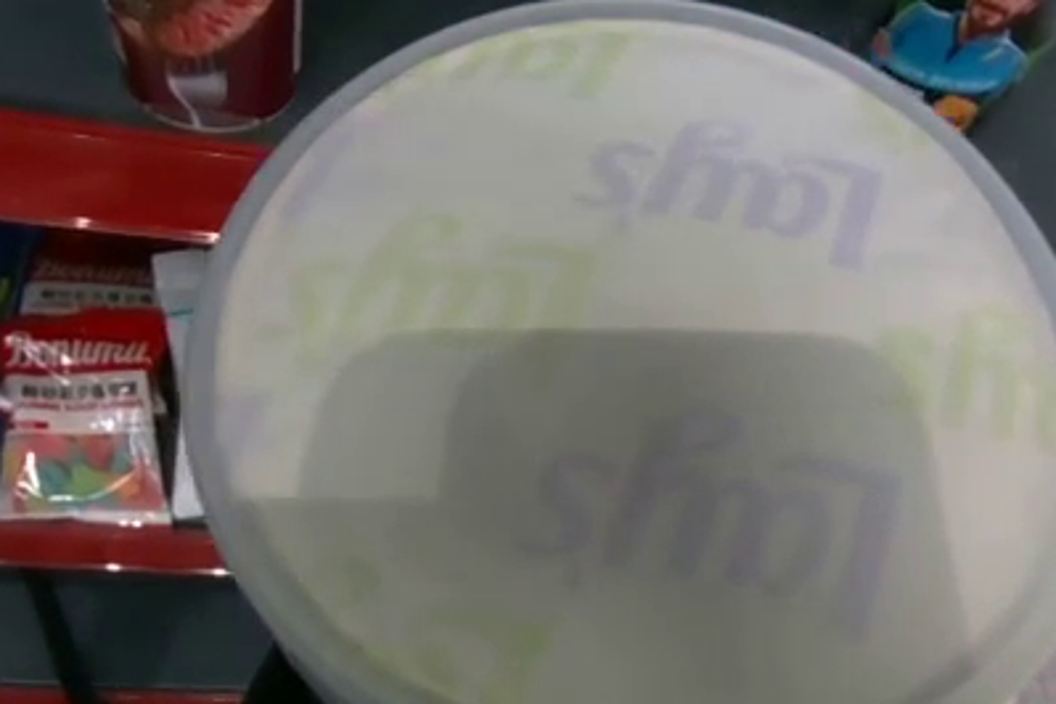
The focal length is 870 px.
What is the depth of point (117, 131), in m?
0.305
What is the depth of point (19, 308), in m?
0.706
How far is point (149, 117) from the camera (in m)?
0.308
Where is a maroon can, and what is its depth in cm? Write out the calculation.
Position in the image: (207, 41)
Edge pixels: (123, 60), (297, 60)
Span in pixels = 297 - 123 = 174 px
Actual span: about 5.7 cm
Distance from the camera = focal length * actual span / span in pixels = 870 * 5.7 / 174 = 28.5 cm
